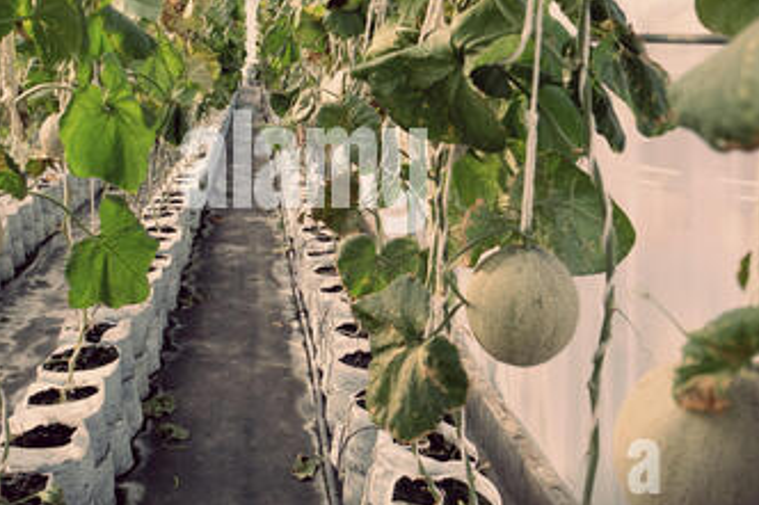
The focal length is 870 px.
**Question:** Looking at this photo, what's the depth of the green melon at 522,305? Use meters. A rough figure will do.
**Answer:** approximately 1.00 m

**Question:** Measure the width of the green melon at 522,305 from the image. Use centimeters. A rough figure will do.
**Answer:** approximately 14 cm

